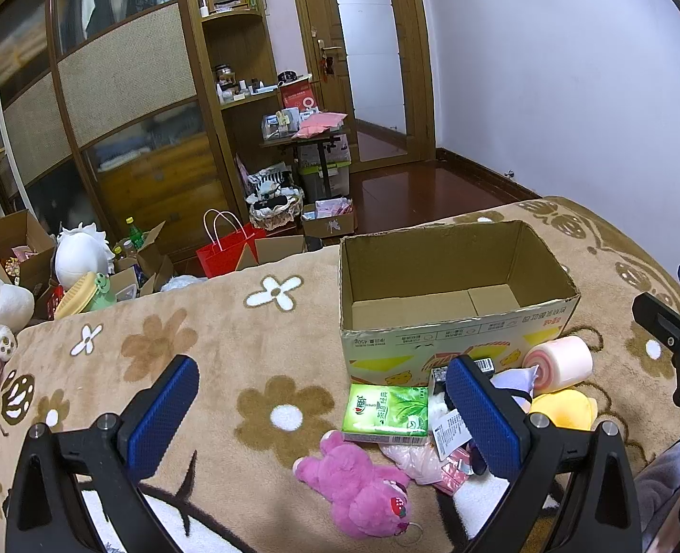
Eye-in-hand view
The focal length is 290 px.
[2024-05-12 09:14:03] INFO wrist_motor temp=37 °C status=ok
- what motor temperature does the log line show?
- 37 °c
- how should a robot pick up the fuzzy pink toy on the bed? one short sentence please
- grip it gently around the middle of its soft body and lift it slowly.
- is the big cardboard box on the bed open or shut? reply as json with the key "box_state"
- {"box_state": "open"}
- Give the depth of the green tissue pack at pixel (386, 414) relative to the camera.
- The z-distance from the camera to the green tissue pack at pixel (386, 414) is 231 millimetres.
- Find the depth of the surface at (78, 325).
- From the lens, the surface at (78, 325) is about 422 millimetres away.
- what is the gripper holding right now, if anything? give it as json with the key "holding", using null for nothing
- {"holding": null}
- So how far away from us is the purple doll at pixel (513, 381) in this picture?
- The camera's distance to the purple doll at pixel (513, 381) comes out to 218 millimetres.
